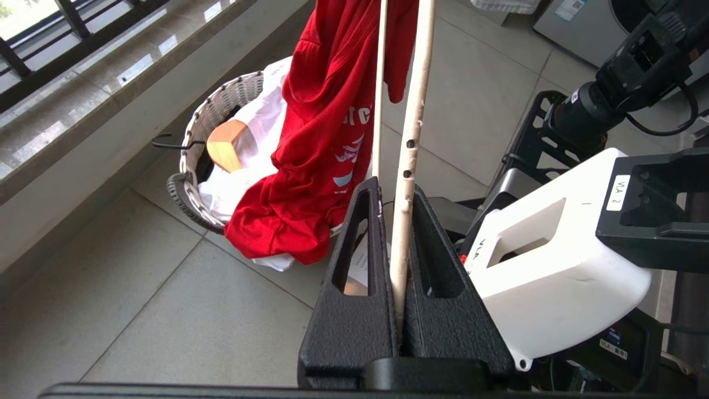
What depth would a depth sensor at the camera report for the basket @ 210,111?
roughly 733 mm
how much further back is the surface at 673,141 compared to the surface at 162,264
roughly 531 mm
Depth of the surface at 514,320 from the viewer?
roughly 421 mm
